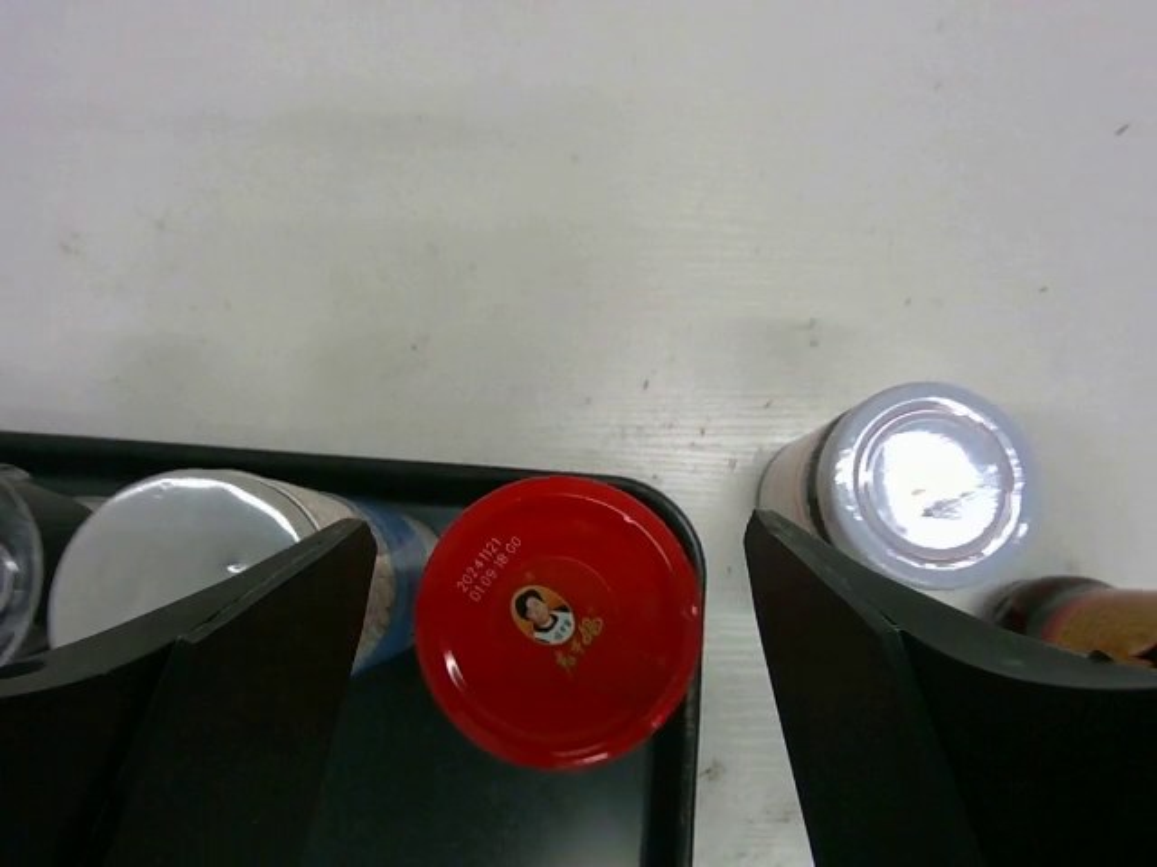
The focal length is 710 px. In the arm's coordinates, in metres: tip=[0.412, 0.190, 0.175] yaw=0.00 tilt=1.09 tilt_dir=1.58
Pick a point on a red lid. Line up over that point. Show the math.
Red lid: pixel (557, 620)
Spot straight below the gripper: (562, 538)
Offset right in the image ≈ -0.001 m
Offset up in the image ≈ -0.019 m
Image right, in the arm's axes = (cos(yaw), sin(yaw)) = (cos(0.00), sin(0.00)) = (1.000, 0.000)
Image up, in the arm's axes = (-sin(yaw), cos(yaw)) = (0.000, 1.000)
Move = offset right × image right + offset up × image up = -0.001 × (1.000, 0.000) + (-0.019) × (0.000, 1.000) = (-0.001, -0.019) m
New position = tip + move = (0.412, 0.190) + (-0.001, -0.019) = (0.411, 0.171) m
Length of the move = √((-0.001)² + (-0.019)²) = 0.019 m
Already lined up (within 0.02 m)? 0.019 < 0.02, so yes
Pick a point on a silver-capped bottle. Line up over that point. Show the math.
Silver-capped bottle: pixel (922, 484)
Spot straight below the gripper: (562, 538)
Offset right in the image ≈ 0.103 m
Offset up in the image ≈ 0.016 m
Image right, in the arm's axes = (cos(yaw), sin(yaw)) = (cos(0.00), sin(0.00)) = (1.000, 0.000)
Image up, in the arm's axes = (-sin(yaw), cos(yaw)) = (0.000, 1.000)
Move = offset right × image right + offset up × image up = 0.103 × (1.000, 0.000) + 0.016 × (0.000, 1.000) = (0.103, 0.016) m
New position = tip + move = (0.412, 0.190) + (0.103, 0.016) = (0.515, 0.206) m
Length of the move = √(0.103² + 0.016²) = 0.104 m
Already lined up (within 0.02 m)? 0.104 ≥ 0.02, so no
